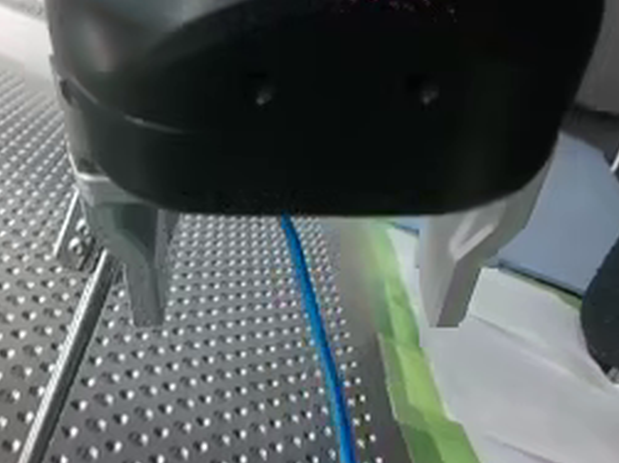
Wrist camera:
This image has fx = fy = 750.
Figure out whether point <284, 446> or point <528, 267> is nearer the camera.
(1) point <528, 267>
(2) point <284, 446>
2
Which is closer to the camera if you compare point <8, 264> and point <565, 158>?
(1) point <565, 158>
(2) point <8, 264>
2
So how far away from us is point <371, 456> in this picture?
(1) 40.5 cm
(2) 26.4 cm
1
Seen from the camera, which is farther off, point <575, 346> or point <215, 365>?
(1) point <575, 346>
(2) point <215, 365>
1
